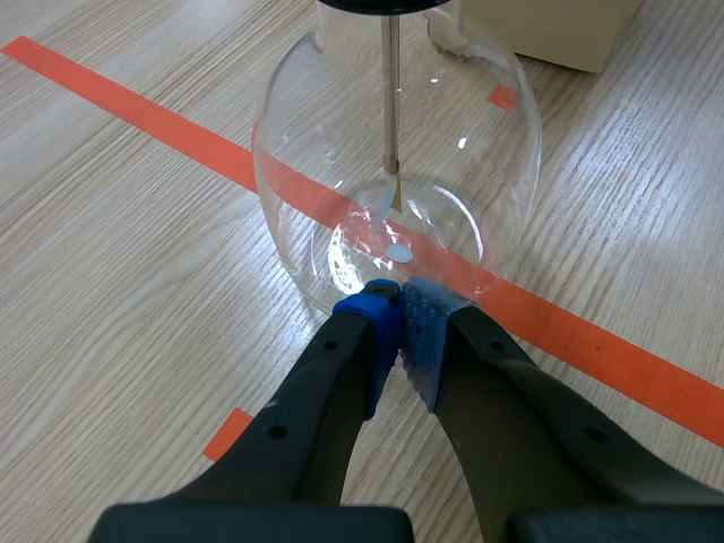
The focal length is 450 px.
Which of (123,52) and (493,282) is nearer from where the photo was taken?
(493,282)

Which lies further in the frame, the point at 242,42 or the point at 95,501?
the point at 242,42

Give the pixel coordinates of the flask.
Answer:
[396,170]

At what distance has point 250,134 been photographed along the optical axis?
0.794ft

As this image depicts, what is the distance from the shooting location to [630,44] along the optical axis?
247 mm

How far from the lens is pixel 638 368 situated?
0.162 metres

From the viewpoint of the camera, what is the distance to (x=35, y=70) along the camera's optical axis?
291 millimetres

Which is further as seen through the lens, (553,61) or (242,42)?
(242,42)

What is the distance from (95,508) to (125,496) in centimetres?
1.1

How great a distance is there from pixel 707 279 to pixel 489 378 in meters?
0.147

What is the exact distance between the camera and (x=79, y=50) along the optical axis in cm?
29.8

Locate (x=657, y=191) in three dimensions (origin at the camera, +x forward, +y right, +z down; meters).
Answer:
(0.199, 0.132, -0.040)

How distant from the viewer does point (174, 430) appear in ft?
0.553

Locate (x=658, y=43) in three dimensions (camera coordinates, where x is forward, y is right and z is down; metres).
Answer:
(0.245, 0.163, -0.133)

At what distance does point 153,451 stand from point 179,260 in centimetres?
8.5

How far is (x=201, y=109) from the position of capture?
0.840ft

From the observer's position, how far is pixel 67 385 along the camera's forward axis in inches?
7.17
